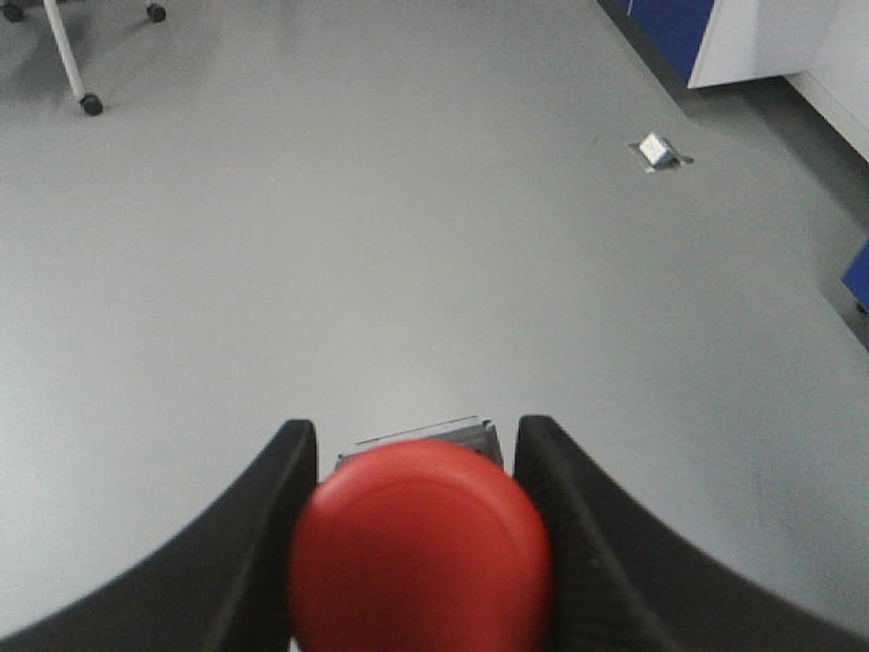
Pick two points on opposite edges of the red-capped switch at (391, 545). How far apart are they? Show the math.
Real size ≈ 3.6 cm
Opposite edges: (292, 545), (549, 545)
Apparent size = 549 - 292 = 257 px
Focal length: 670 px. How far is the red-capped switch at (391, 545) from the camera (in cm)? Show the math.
Depth = focal length · real size / apparent size = 670 · 3.6 / 257 = 9.4 cm
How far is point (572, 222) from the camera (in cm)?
157.5
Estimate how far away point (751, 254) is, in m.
1.505
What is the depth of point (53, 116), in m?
1.867
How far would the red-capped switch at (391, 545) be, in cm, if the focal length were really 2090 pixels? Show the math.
Depth = focal length · real size / apparent size = 2090 · 3.6 / 257 = 29.3 cm
